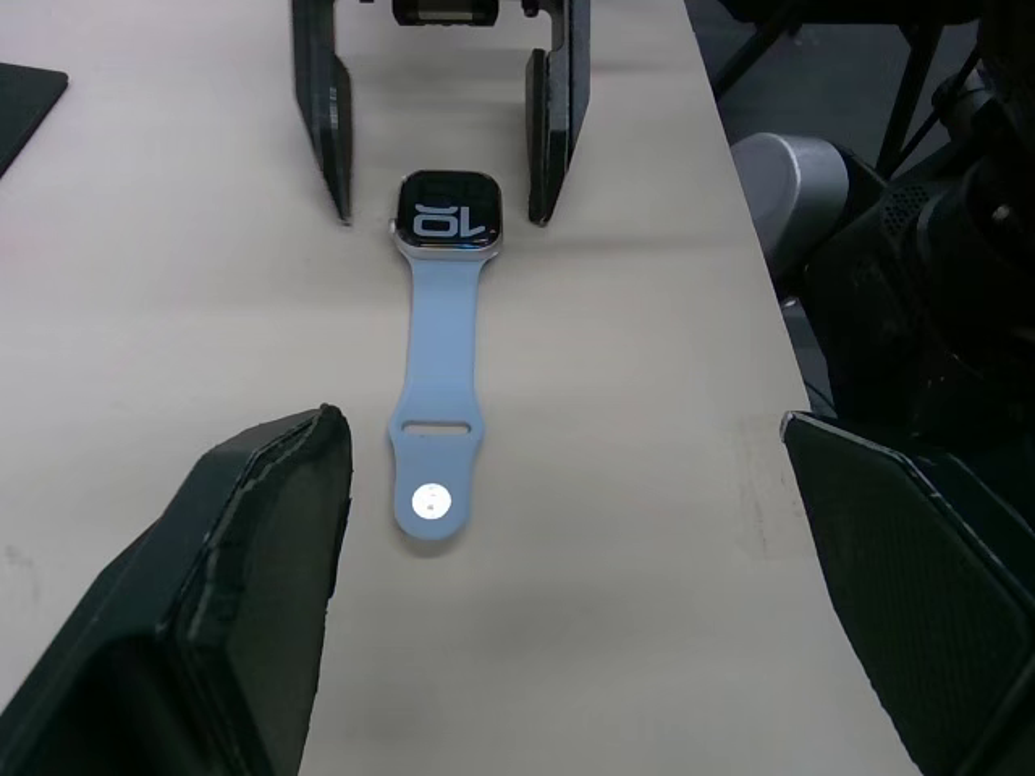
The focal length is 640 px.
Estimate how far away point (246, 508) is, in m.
0.064
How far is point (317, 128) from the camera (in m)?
0.208
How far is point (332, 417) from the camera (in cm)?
9.3
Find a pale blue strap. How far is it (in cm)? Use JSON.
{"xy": [440, 396], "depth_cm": 18.5}
